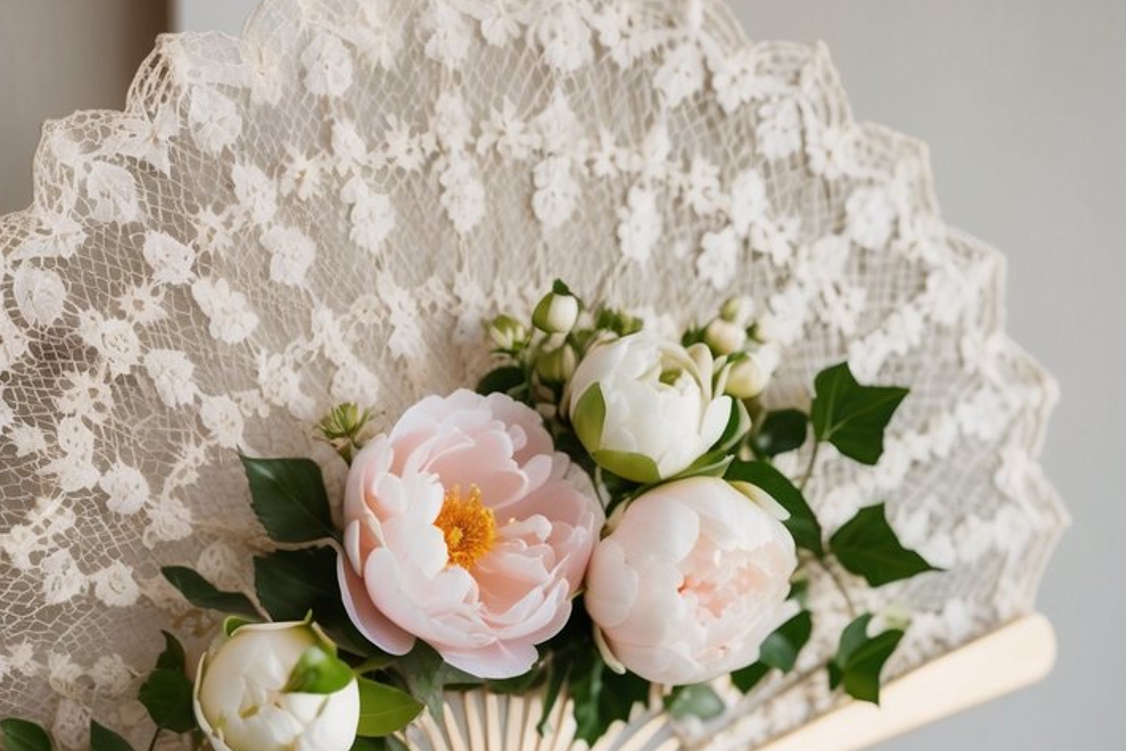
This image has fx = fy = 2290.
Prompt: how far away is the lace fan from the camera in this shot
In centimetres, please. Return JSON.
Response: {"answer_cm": 73.3}

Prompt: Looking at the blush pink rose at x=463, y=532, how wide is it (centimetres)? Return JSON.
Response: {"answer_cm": 8.1}

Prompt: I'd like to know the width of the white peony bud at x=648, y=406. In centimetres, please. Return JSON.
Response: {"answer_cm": 4.8}

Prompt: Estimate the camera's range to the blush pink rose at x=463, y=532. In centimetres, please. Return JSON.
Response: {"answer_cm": 67.8}

